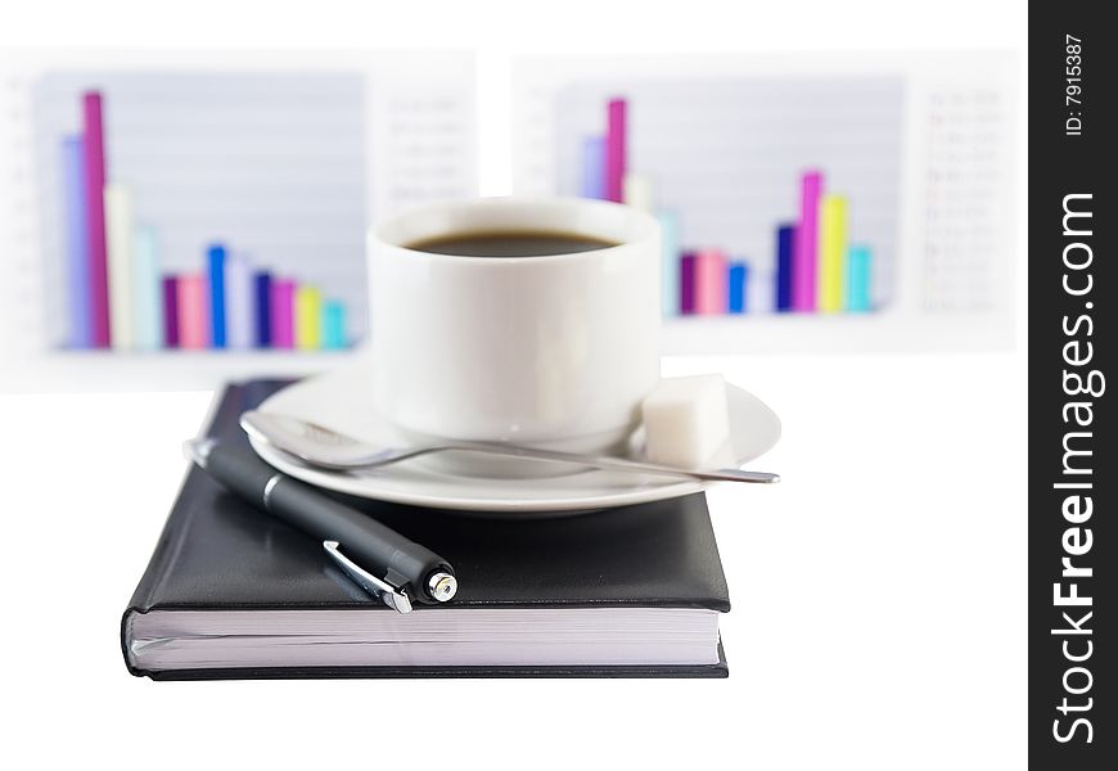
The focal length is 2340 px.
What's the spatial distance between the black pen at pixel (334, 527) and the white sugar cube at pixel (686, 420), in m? ~0.096 meters
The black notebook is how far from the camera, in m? ~0.574 meters
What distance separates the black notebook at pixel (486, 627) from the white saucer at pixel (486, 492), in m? ~0.043 meters
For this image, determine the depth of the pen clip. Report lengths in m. ~0.575 meters
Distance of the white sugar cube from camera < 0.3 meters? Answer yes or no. No
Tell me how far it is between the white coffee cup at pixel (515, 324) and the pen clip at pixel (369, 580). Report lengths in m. ~0.079 meters
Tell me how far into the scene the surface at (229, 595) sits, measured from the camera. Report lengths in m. ~0.575 meters
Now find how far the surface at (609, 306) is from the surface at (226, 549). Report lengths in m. ~0.118 meters
